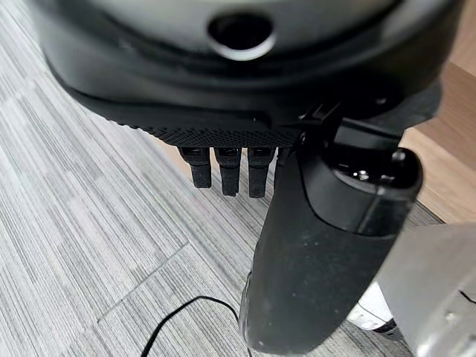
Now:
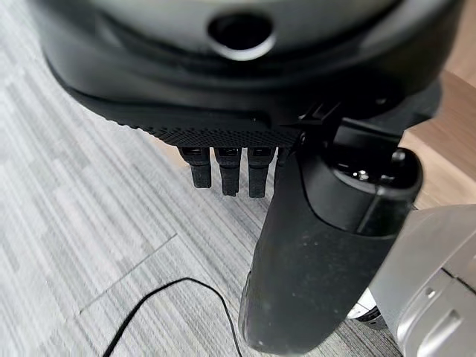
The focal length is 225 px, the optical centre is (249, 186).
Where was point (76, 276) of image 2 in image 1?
[92, 285]
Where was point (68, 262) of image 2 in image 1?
[85, 272]
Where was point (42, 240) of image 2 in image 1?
[58, 251]
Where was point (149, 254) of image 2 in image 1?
[162, 263]
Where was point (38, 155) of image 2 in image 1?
[51, 167]
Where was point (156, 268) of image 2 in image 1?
[170, 276]
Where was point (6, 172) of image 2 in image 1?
[21, 184]
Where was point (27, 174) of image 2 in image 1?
[41, 186]
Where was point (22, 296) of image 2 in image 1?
[41, 306]
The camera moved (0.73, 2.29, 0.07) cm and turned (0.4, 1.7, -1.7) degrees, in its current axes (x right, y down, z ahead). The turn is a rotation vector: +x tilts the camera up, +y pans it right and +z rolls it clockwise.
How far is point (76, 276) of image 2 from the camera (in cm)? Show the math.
In image 1: (92, 285)
Lens distortion: small
With the camera's turn undone = (92, 285) rotated by (-0.4, -1.7, 1.7) degrees = (78, 284)
Disparity in y = 284 - 276 = 8 px, too small to triangulate
Depth by eye ≈ 59.4 cm
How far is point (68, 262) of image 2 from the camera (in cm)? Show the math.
In image 1: (85, 272)
Lens distortion: small
With the camera's turn undone = (85, 272) rotated by (-0.4, -1.7, 1.7) degrees = (71, 271)
Disparity in y = 271 - 262 = 9 px, too small to triangulate
Depth by eye ≈ 60.6 cm
